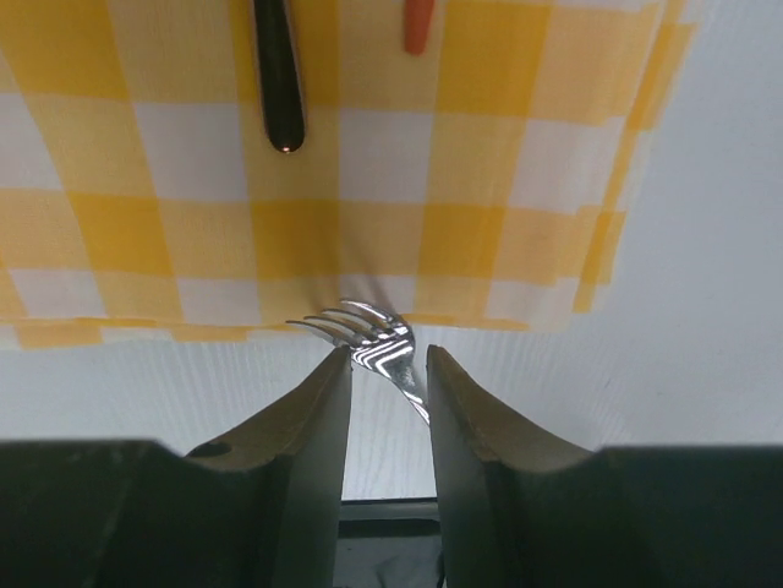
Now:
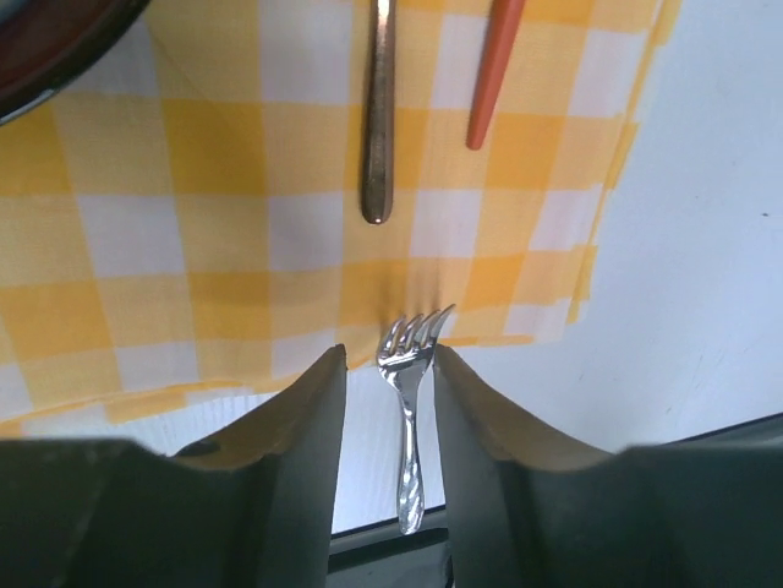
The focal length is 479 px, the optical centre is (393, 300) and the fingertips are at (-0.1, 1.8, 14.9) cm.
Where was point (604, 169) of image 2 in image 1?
[627, 96]
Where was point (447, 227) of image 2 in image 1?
[386, 163]
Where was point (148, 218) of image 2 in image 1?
[3, 120]
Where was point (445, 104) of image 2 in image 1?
out of view
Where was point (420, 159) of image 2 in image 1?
[337, 66]
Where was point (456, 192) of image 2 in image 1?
[396, 115]
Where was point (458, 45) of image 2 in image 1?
out of view
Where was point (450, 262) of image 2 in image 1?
[394, 213]
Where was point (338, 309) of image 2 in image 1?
[251, 255]
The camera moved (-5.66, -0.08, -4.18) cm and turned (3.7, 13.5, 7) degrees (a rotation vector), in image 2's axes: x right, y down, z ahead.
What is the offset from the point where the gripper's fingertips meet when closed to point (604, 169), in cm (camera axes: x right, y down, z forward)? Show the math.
In image 1: (627, 96)
Lens distortion: small
With the camera's turn undone = (627, 96) rotated by (-3.7, -13.5, -7) degrees = (474, 127)
Shift in x = 474 - 604 = -130 px
Pixels from centre = 474 - 393 = 81 px
Depth = (focal length * move right - pixels from centre * move ahead) / shift = (479 * (-5.66) - 81 * (-4.18)) / (-130) = (-2711.14 - (-338.58)) / (-130) = -2372.56 / (-130) = 18.3 cm
Right of the camera = (x - centre x) * depth / focal length = (604 - 393) * 18.3 / 479 = 8.1 cm
Down from the camera = (y - centre y) * depth / focal length = (169 - 300) * 18.3 / 479 = -5.0 cm
Offset = (right, down, depth) - fingertips = (8.1, -5.0, 18.3) - (-0.1, 1.8, 14.9) = (8.2, -6.8, 3.4) cm
Would closing now pinch that exact spot? no
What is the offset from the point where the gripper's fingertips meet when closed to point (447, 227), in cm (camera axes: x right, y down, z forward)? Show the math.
In image 1: (386, 163)
Lens distortion: small
With the camera's turn undone = (386, 163) rotated by (-3.7, -13.5, -7) degrees = (257, 201)
Shift in x = 257 - 447 = -190 px
Pixels from centre = 257 - 393 = -136 px
Depth = (focal length * move right - pixels from centre * move ahead) / shift = (479 * (-5.66) - (-136) * (-4.18)) / (-190) = (-2711.14 - 568.48) / (-190) = -3279.62 / (-190) = 17.3 cm
Right of the camera = (x - centre x) * depth / focal length = (447 - 393) * 17.3 / 479 = 2.0 cm
Down from the camera = (y - centre y) * depth / focal length = (227 - 300) * 17.3 / 479 = -2.6 cm
Offset = (right, down, depth) - fingertips = (2.0, -2.6, 17.3) - (-0.1, 1.8, 14.9) = (2.1, -4.4, 2.4) cm
Would closing now pinch that exact spot? no
